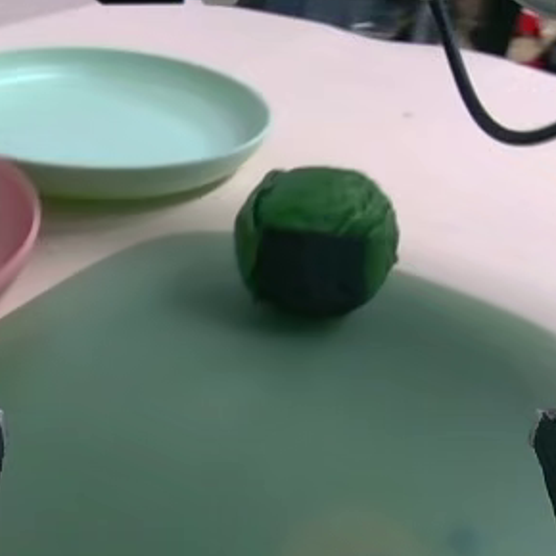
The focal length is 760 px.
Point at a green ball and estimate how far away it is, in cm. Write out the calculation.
Position in the image: (317, 240)
Opposite edges: (234, 243), (397, 243)
Span in pixels = 397 - 234 = 163 px
Actual span ≈ 5.7 cm
Depth = focal length × actual span / span in pixels = 760 × 5.7 / 163 = 26.6 cm
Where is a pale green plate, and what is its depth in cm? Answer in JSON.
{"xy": [100, 114], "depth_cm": 44.8}
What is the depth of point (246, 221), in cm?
26.5
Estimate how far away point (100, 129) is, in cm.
43.0
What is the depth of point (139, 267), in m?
0.31
